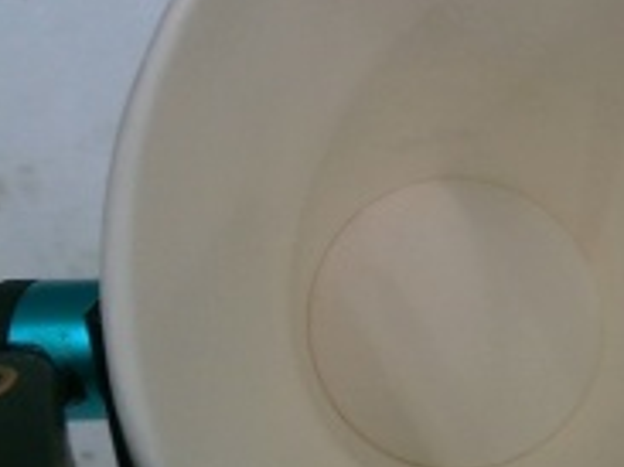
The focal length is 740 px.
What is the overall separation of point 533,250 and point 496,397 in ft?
0.081

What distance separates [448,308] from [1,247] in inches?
4.06

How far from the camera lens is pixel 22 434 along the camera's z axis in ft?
0.209

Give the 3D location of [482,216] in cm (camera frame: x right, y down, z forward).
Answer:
(2.8, -0.3, 11.9)

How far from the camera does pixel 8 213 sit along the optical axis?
0.173m

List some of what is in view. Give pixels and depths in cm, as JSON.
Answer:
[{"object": "empty cup", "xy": [451, 322], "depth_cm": 11.7}]

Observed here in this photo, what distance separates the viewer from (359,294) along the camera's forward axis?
0.380 feet

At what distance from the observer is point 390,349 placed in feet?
0.375

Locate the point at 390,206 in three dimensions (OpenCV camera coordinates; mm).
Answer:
(13, -4, 121)

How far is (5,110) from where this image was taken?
0.182 metres

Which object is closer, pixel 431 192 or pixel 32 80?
pixel 431 192

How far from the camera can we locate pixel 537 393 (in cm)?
11.3

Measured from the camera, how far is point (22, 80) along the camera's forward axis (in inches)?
7.26

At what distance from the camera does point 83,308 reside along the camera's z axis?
8.2 centimetres

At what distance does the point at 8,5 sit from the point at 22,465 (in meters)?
0.158

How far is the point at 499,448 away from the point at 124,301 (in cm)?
6.6

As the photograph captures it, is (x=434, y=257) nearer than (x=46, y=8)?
Yes
